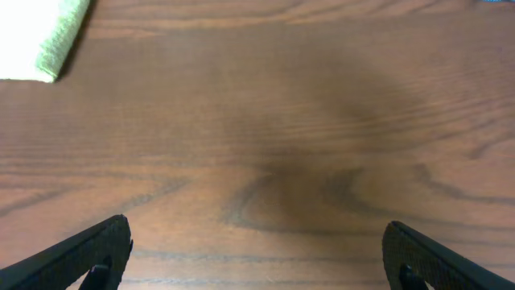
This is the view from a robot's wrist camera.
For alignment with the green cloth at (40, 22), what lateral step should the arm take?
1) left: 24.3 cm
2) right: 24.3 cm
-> 1
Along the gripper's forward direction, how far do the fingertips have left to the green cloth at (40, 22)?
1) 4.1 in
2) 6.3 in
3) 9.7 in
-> 3
